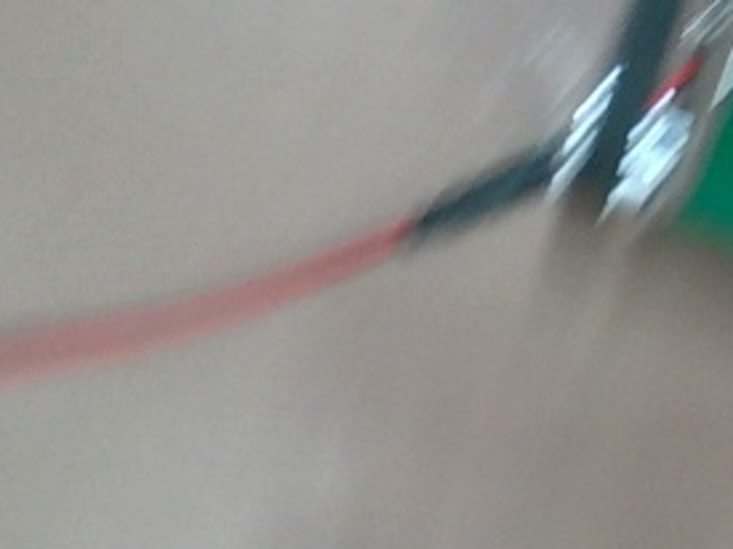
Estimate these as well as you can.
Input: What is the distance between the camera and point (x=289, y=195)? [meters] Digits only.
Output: 0.291
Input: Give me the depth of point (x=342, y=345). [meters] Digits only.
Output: 0.295
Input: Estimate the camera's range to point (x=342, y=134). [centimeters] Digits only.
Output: 28.7
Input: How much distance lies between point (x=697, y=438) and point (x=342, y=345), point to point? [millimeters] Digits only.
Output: 105
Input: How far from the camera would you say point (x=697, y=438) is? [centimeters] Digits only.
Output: 28.9
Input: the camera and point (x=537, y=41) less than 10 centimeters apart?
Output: no
